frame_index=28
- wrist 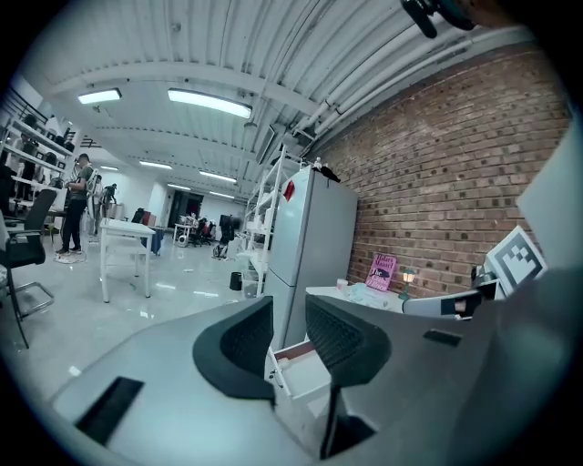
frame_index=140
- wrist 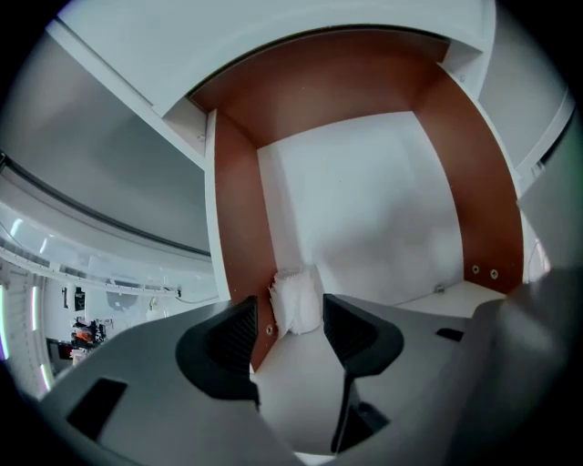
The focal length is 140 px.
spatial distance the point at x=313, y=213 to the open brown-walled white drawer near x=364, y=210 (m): 0.07
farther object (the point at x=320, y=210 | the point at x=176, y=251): point at x=176, y=251
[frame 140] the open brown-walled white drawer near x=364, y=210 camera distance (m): 0.16
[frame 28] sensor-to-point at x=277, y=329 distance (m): 0.88
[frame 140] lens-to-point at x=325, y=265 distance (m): 0.17
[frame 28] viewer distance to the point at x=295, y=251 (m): 0.86
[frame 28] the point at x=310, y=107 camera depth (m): 1.45
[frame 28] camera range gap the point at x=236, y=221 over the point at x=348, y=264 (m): 3.29
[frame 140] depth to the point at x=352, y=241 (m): 0.16
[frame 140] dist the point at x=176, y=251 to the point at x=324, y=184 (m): 0.30
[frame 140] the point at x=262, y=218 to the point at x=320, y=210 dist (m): 0.07
